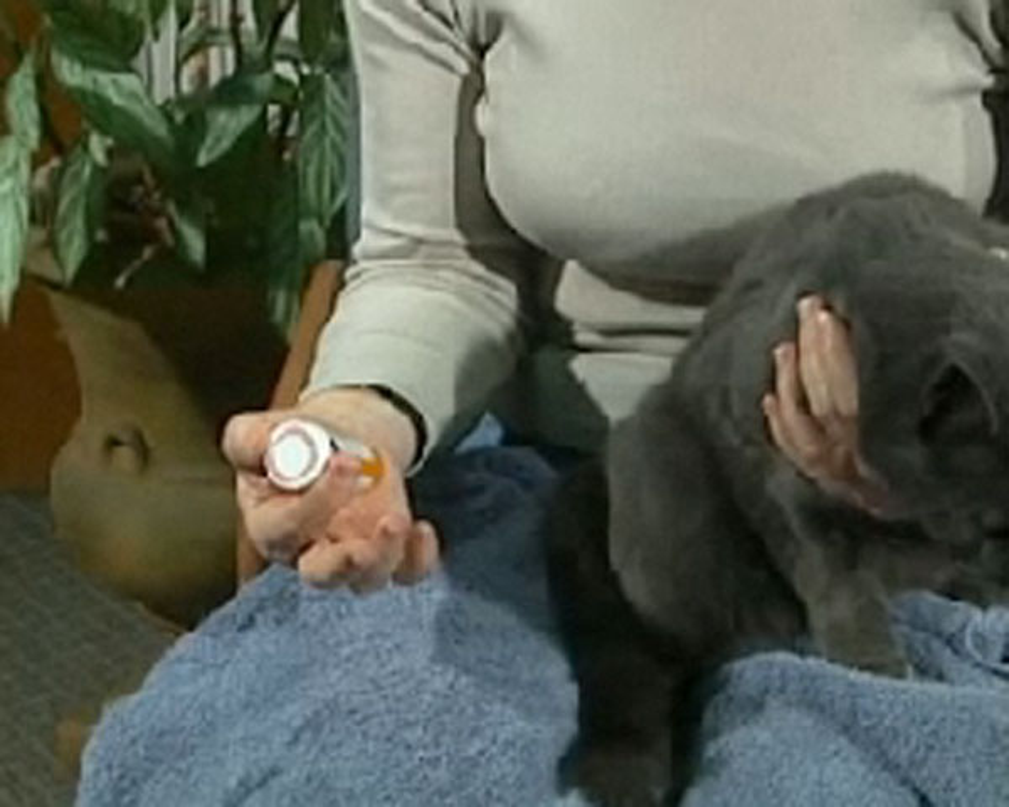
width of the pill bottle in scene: 4 cm
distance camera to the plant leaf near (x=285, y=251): 288 cm
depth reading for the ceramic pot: 310 cm
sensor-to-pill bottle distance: 192 cm
